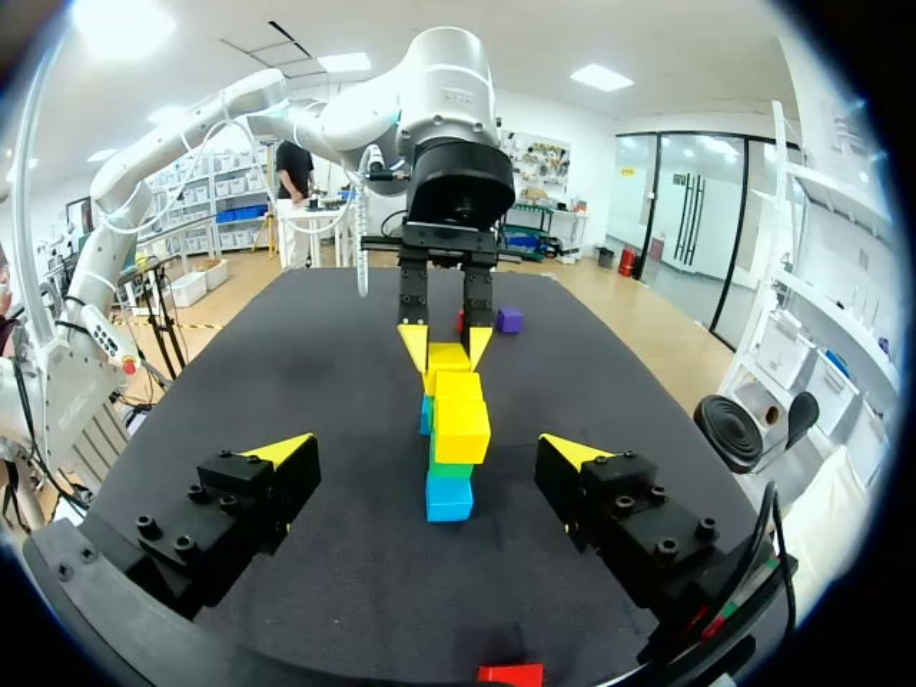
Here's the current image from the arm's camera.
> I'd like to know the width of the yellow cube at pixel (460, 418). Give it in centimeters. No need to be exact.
3 centimeters.
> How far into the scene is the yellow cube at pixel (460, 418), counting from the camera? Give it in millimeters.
175 millimeters.
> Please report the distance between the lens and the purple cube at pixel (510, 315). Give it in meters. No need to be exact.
0.45 meters.
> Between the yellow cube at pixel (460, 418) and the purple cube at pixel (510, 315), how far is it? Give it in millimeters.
303 millimeters.
